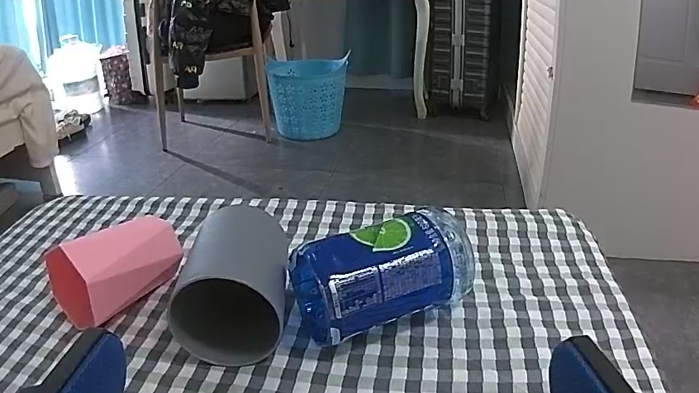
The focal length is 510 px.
If a push sent the blue plastic bottle at pixel column 382, row 274 sliding toward the pink cup, which direction would it head from the camera's viewpoint, right or left?
[A] left [B] right
Answer:
A
Looking from the camera, should the label 'the blue plastic bottle at pixel column 382, row 274 is on the right of the pink cup' be rejected?
[A] yes [B] no
Answer:
B
